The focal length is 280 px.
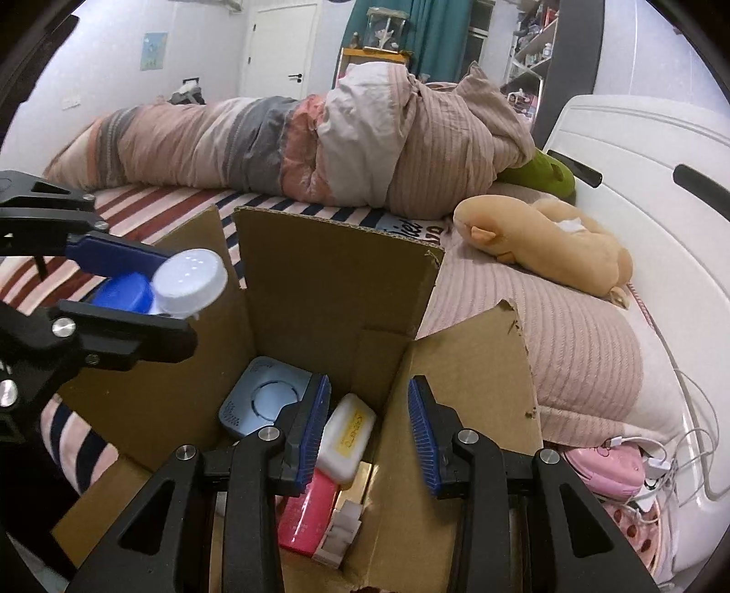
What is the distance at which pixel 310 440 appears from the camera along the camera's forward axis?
82 millimetres

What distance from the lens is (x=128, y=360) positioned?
61 millimetres

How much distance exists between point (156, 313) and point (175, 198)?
68.9 cm

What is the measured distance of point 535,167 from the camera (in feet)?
1.81

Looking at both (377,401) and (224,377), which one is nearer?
(224,377)

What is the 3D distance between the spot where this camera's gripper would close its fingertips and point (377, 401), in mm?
114

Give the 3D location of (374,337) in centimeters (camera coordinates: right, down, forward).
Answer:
(0.6, 1.9, 19.0)

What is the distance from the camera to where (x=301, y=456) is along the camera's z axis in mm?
73

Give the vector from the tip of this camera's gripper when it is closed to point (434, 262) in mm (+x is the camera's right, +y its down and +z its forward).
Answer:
(35, -62, 14)

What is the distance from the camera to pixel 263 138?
1.640 feet

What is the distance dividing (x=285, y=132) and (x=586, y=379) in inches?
25.95

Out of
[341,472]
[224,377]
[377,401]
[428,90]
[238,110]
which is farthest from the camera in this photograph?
[238,110]

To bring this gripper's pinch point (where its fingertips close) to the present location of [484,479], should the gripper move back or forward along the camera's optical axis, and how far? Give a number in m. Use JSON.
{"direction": "back", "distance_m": 0.072}

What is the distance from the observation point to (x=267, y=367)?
0.24m

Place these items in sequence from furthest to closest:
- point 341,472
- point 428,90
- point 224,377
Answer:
point 428,90 > point 224,377 > point 341,472

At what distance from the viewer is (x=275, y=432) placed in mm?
78

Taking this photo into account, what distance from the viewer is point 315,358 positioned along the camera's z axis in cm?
22.5

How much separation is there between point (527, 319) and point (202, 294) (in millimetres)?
273

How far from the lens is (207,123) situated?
0.49 metres

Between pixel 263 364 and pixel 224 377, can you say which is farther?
pixel 263 364

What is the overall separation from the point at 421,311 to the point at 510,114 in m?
0.57

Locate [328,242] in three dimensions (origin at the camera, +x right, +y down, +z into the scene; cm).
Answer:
(-2.1, -3.8, 15.3)

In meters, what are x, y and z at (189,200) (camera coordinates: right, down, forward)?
(-0.434, -0.272, 0.551)

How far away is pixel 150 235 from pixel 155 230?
0.86 inches

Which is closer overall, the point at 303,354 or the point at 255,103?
the point at 303,354

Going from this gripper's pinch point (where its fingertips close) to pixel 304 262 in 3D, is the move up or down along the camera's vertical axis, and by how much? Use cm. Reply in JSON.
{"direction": "up", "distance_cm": 6.6}

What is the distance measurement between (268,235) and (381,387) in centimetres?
14.3
